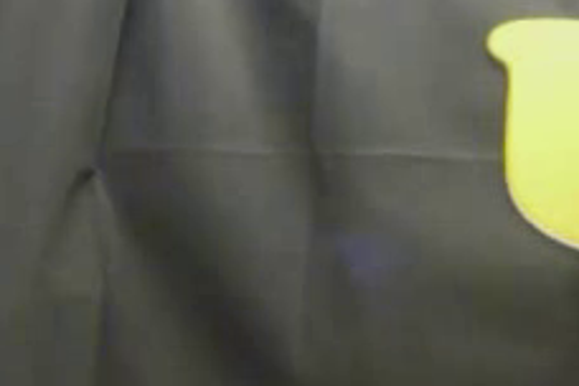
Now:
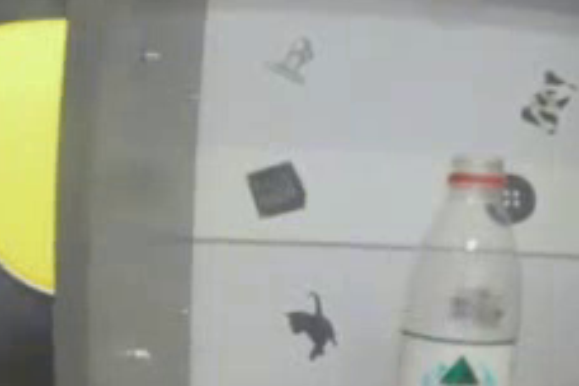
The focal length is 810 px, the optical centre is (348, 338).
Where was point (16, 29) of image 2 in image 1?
[535, 25]
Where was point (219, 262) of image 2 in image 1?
out of view
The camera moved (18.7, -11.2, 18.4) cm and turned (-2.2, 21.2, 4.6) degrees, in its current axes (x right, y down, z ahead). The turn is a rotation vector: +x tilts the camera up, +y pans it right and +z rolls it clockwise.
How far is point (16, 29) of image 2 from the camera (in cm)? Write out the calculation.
Match in image 1: (535, 25)
Lens distortion: too large to triangulate
Estimated depth: about 70.7 cm
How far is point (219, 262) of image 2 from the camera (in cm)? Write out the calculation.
Match in image 1: out of view, so can't triangulate
Estimated depth: about 60.0 cm
